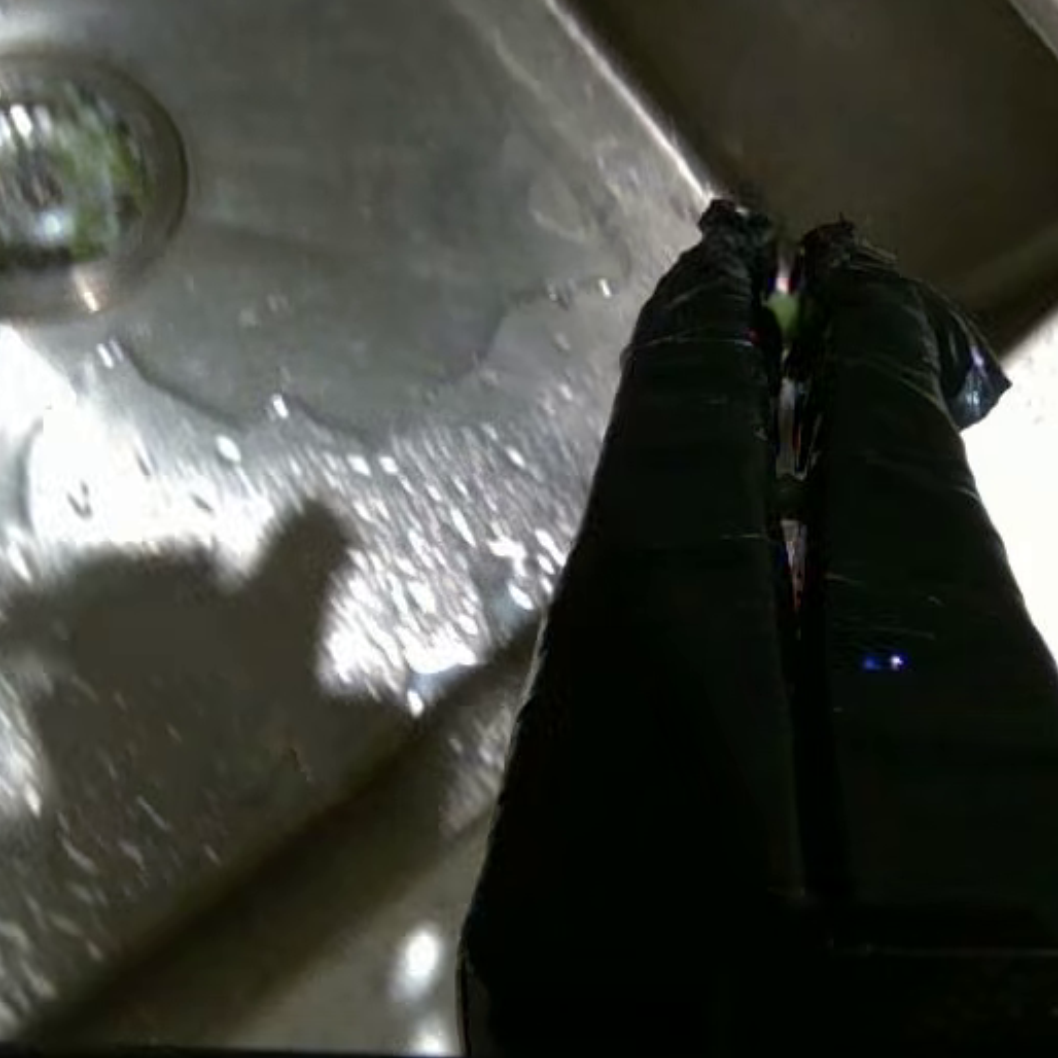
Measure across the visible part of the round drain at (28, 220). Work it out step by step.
Physical size ~ 10.6 cm
Edge pixels: (28, 56), (28, 315)
Size in the image = 315 - 56 = 259 px
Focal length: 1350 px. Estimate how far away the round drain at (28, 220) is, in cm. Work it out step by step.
Depth = focal length * physical size / size in the image = 1350 * 10.6 / 259 = 55.3 cm
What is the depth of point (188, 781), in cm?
48.8
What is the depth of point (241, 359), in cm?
53.0
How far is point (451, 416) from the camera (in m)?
0.55
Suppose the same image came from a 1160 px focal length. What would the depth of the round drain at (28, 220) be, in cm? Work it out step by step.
Depth = focal length * physical size / size in the image = 1160 * 10.6 / 259 = 47.5 cm
